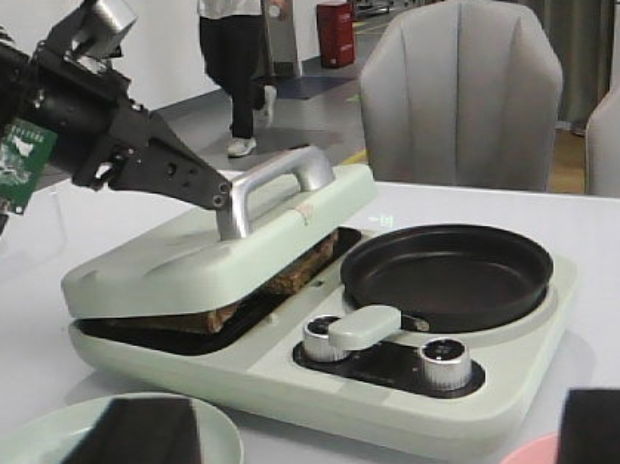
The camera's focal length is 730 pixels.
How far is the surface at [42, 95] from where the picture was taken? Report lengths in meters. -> About 0.434 meters
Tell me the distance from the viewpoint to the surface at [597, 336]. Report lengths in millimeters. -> About 587 millimeters
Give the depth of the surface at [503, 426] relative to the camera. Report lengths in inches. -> About 16.4 inches
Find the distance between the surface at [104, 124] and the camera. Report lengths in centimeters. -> About 45.1 centimeters
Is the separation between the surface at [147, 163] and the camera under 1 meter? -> Yes
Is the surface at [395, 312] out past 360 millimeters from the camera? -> Yes
